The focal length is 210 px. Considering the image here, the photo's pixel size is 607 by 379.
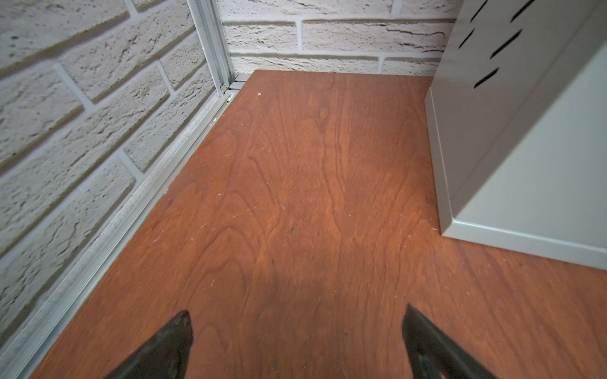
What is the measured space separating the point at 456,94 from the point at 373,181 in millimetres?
102

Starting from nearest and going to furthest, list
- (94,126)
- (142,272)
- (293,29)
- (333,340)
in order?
(333,340) → (142,272) → (94,126) → (293,29)

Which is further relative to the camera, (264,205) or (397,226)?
(264,205)

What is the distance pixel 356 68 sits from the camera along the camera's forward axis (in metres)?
0.381

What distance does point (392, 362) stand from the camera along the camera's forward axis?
13.2 centimetres

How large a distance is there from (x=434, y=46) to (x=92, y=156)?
48.4 cm

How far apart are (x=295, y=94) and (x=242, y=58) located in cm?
16.3

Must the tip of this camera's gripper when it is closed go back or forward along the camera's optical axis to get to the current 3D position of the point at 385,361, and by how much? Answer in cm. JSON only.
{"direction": "forward", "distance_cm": 3.9}

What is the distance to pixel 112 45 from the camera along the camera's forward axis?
239 mm

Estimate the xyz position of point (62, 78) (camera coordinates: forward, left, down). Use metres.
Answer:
(0.200, 0.221, -0.105)

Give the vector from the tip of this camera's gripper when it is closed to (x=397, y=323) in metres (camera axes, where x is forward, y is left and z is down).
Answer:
(0.050, -0.068, 0.029)

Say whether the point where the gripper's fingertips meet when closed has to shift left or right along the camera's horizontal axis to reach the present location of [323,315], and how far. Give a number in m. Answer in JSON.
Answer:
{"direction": "right", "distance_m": 0.019}

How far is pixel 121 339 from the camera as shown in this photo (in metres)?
0.150

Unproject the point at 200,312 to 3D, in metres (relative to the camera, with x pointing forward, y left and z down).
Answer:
(0.157, 0.072, 0.079)

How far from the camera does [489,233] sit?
163 millimetres

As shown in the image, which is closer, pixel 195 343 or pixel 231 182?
pixel 195 343

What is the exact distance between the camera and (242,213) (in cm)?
20.9

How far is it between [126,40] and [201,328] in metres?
0.311

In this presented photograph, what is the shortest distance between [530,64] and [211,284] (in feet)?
0.767

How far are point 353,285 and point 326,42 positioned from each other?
370 mm

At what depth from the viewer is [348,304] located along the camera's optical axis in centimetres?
15.4

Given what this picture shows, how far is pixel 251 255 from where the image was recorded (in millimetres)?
182

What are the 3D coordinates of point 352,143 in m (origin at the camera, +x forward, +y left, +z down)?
(0.259, -0.067, -0.062)

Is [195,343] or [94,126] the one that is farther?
[94,126]

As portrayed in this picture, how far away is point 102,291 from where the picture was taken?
17.2cm

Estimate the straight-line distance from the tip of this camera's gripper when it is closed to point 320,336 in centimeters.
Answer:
6.3

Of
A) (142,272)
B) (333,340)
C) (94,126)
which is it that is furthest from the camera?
(94,126)
